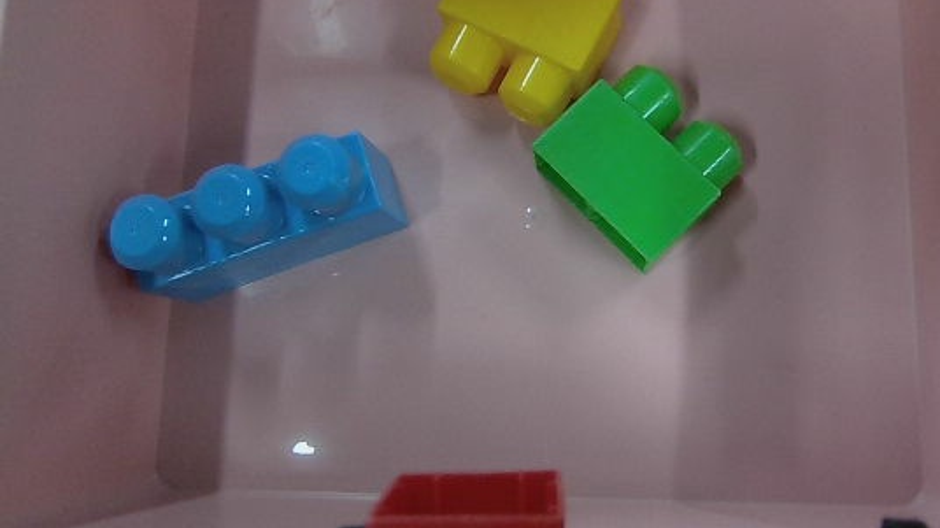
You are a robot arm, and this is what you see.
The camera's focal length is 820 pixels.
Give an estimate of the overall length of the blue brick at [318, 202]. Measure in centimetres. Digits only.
10.1
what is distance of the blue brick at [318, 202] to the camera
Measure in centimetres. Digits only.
28.2
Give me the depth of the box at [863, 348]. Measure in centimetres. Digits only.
32.0
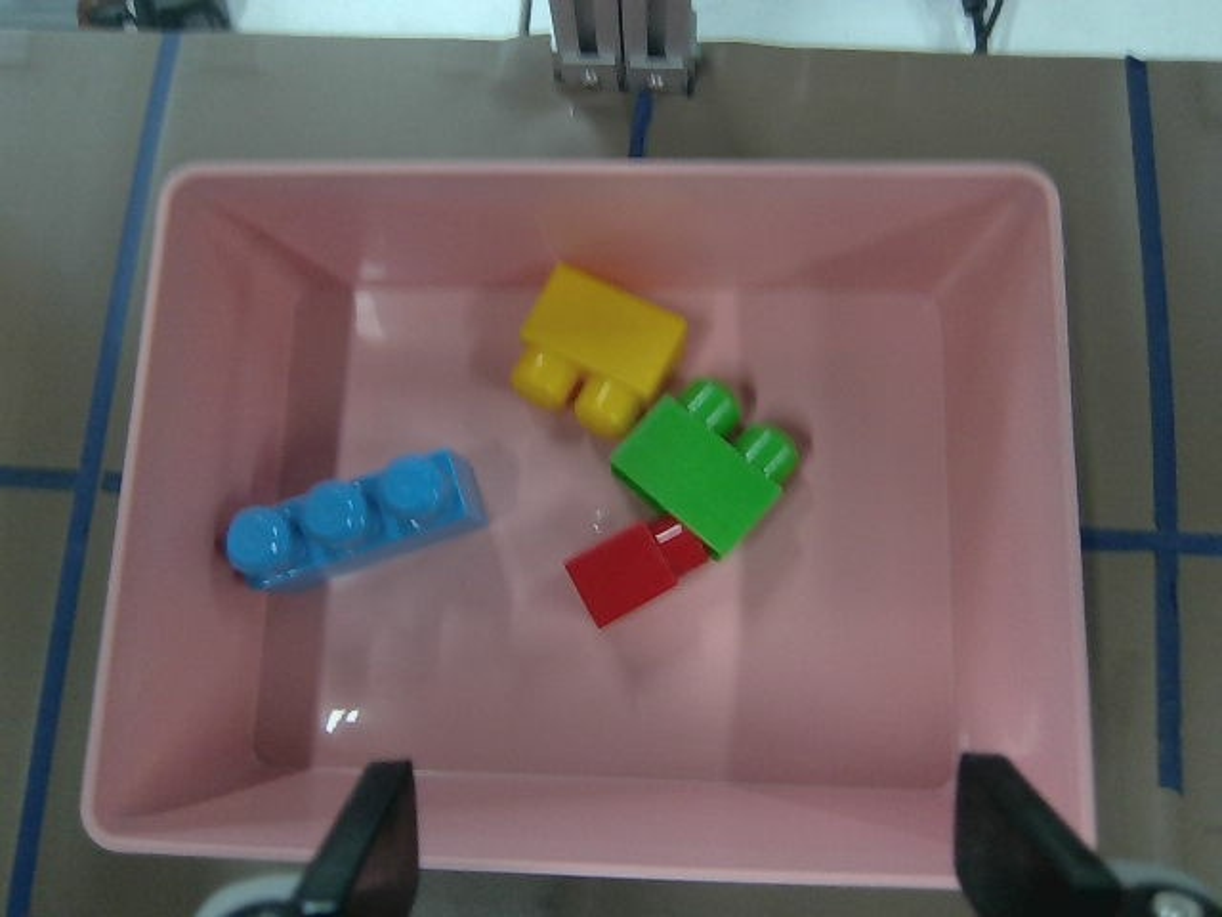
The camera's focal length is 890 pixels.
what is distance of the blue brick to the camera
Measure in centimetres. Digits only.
35.8
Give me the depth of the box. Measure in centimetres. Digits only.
38.1
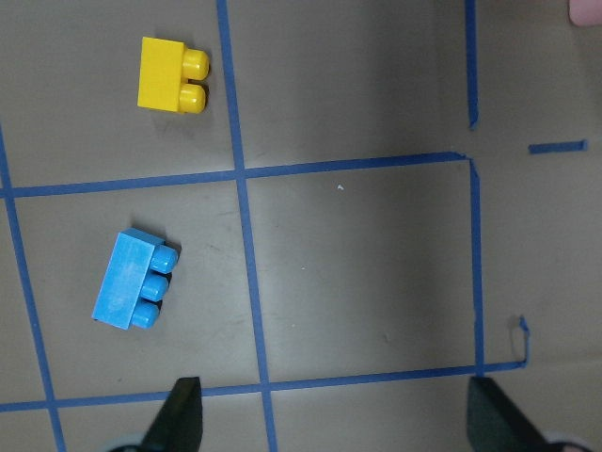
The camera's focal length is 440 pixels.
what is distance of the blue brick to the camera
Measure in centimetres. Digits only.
43.2
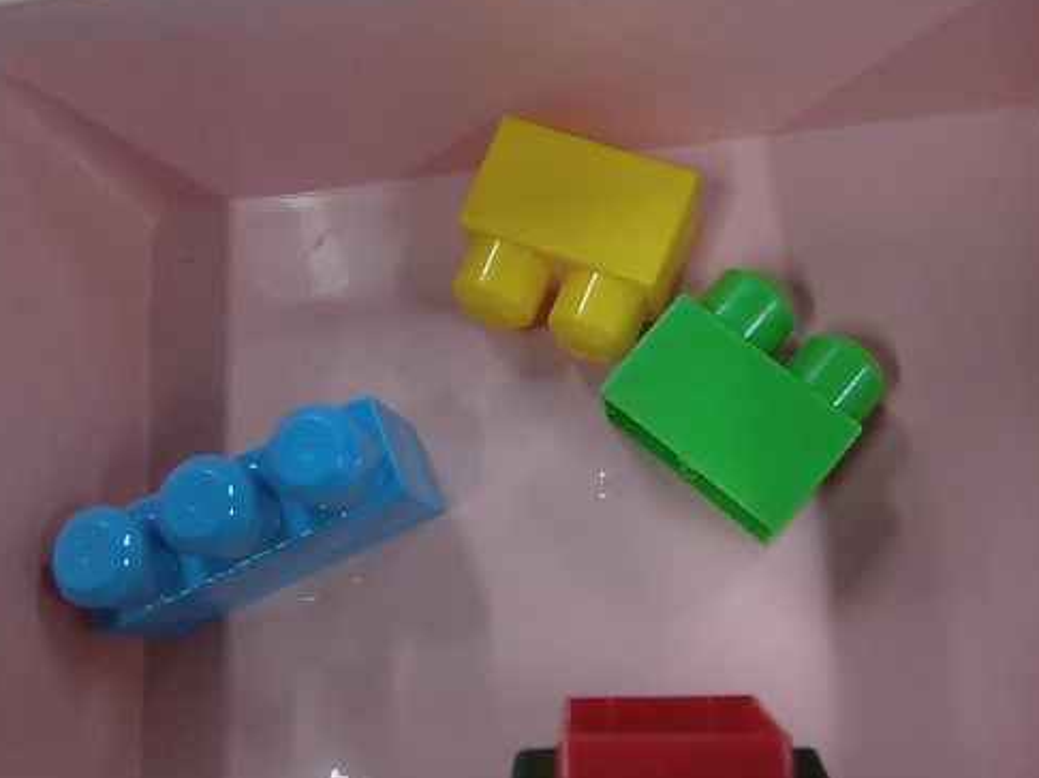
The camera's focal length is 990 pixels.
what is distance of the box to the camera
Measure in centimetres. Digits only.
32.4
